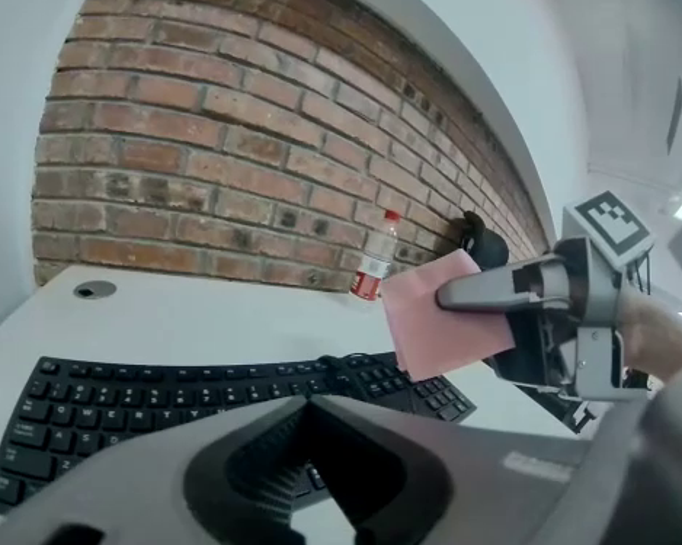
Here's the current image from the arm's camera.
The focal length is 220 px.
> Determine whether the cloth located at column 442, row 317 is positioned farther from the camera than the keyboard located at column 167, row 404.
Yep
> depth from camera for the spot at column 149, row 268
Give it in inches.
Roughly 12.4 inches
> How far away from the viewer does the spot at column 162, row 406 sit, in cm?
Roughly 10.4 centimeters
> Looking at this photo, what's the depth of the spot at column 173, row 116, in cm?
Roughly 26.5 centimeters
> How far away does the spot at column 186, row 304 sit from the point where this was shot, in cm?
Roughly 27.8 centimeters
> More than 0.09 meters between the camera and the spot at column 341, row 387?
Yep
